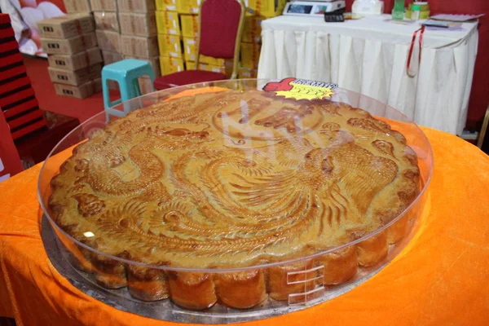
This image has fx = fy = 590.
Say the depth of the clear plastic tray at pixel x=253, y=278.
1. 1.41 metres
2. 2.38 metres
1
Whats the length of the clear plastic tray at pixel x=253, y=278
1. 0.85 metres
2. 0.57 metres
1
